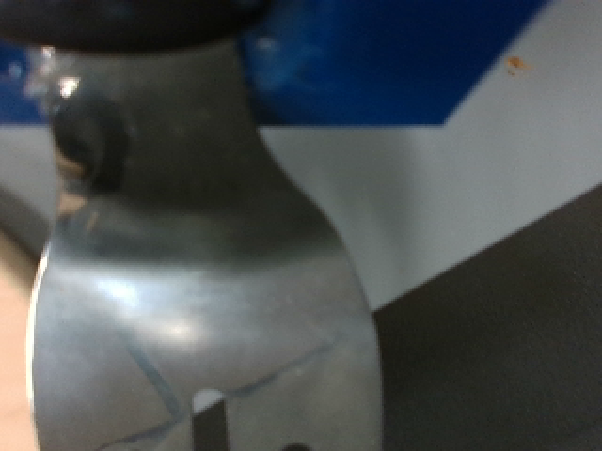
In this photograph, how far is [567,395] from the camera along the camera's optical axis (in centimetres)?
27.4

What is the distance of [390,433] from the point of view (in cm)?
29.2

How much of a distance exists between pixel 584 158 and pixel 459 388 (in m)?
0.174

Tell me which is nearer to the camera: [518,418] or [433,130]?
[433,130]

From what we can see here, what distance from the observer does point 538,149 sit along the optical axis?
0.138 meters

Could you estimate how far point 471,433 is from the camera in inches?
11.06

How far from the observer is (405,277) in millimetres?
148

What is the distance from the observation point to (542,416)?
0.895 feet

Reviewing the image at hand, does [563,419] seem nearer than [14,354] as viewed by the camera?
No

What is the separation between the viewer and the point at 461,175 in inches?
5.44

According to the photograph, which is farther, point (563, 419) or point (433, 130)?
point (563, 419)

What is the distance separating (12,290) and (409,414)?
0.731 feet

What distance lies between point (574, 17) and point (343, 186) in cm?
6.2

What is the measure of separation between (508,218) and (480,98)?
0.033m

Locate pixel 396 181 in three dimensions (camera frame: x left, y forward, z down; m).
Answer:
(-0.020, 0.136, -0.010)

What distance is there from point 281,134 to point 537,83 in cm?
5.9

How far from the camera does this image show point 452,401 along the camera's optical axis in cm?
28.9

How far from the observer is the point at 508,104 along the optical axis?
13.2 centimetres

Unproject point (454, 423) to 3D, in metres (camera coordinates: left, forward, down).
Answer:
(-0.071, 0.286, 0.099)

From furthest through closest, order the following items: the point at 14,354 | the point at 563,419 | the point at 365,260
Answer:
the point at 563,419 → the point at 365,260 → the point at 14,354

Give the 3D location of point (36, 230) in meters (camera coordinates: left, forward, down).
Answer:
(0.062, 0.131, 0.002)

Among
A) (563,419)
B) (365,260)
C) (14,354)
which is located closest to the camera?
(14,354)

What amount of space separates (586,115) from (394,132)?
0.046 meters
